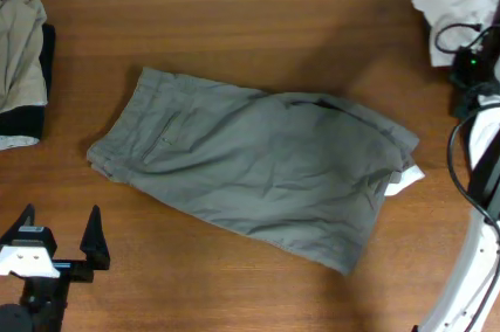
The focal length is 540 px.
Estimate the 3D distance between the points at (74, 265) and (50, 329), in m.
0.081
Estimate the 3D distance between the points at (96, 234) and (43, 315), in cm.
12.8
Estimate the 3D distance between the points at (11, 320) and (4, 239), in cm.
15.4
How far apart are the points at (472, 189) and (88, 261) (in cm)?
49.9
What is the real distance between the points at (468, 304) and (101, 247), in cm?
48.2
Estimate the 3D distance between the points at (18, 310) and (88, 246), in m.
0.122
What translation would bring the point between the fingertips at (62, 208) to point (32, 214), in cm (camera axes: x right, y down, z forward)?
-4.6, 0.9, 0.8
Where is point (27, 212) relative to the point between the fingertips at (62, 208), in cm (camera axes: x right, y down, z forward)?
-4.8, 0.4, -0.5
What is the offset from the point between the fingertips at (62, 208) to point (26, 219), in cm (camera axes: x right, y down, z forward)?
-4.9, 1.4, -0.8
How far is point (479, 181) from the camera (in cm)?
64.4
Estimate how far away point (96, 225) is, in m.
0.748
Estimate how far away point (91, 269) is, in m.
0.738
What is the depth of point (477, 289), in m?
0.652
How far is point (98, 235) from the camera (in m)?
0.746
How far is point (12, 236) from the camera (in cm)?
72.2
